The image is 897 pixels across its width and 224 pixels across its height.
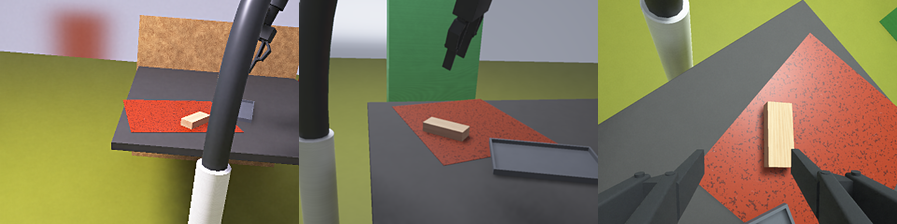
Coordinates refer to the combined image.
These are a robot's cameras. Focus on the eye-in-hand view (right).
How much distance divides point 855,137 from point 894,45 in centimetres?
141.9

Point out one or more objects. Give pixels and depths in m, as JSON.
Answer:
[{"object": "block", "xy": [778, 134], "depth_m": 0.376}]

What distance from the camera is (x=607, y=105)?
97.1 centimetres

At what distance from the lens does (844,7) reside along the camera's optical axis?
4.801ft

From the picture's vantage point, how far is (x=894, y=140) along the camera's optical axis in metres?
0.46

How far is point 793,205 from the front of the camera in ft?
1.24

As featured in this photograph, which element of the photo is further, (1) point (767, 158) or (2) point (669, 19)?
(2) point (669, 19)

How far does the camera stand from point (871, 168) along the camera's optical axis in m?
0.43

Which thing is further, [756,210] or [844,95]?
[844,95]

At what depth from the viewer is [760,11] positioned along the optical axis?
1.30 meters

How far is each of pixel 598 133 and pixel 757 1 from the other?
4.108 ft

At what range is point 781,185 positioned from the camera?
1.249 feet

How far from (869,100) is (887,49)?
126.8cm

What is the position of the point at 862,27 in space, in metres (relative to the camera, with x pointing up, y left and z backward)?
(0.594, -0.806, -1.455)

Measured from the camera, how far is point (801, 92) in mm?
439

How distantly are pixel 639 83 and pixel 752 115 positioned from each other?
0.84 metres

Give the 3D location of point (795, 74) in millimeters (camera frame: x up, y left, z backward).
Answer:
(81, -103, -447)

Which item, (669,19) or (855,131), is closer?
(669,19)
